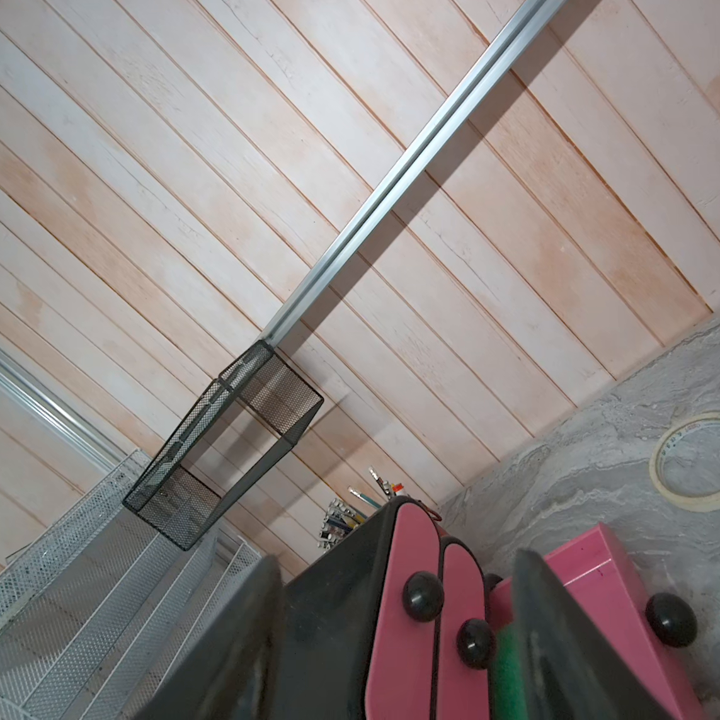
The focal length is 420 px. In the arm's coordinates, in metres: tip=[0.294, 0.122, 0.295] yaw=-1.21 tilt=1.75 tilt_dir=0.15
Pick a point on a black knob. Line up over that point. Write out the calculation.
Black knob: pixel (423, 594)
Spot straight below the gripper: below the image
Offset right in the image ~ -0.110 m
Offset up in the image ~ 0.184 m
Image right, in the arm's axes = (cos(yaw), sin(yaw)) = (cos(-1.21), sin(-1.21)) = (0.353, -0.936)
Image up, in the arm's axes = (-sin(yaw), cos(yaw)) = (0.936, 0.353)
Move = offset right * image right + offset up * image up = -0.110 * (0.353, -0.936) + 0.184 * (0.936, 0.353) = (0.133, 0.168) m
Goal = tip + move = (0.294, 0.122) + (0.133, 0.168) = (0.427, 0.290) m
Length of the move = sqrt(0.133**2 + 0.168**2) = 0.214 m
Lined up to begin with (within 0.02 m)? 0.214 >= 0.02, so no
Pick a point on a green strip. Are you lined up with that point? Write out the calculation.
Green strip: pixel (506, 670)
Spot straight below the gripper: below the image
Offset right in the image ~ -0.126 m
Offset up in the image ~ 0.205 m
Image right, in the arm's axes = (cos(yaw), sin(yaw)) = (cos(-1.21), sin(-1.21)) = (0.353, -0.936)
Image up, in the arm's axes = (-sin(yaw), cos(yaw)) = (0.936, 0.353)
Move = offset right * image right + offset up * image up = -0.126 * (0.353, -0.936) + 0.205 * (0.936, 0.353) = (0.147, 0.190) m
Goal = tip + move = (0.294, 0.122) + (0.147, 0.190) = (0.441, 0.312) m
Length of the move = sqrt(0.147**2 + 0.190**2) = 0.240 m
Lined up (within 0.02 m)? 0.240 >= 0.02, so no
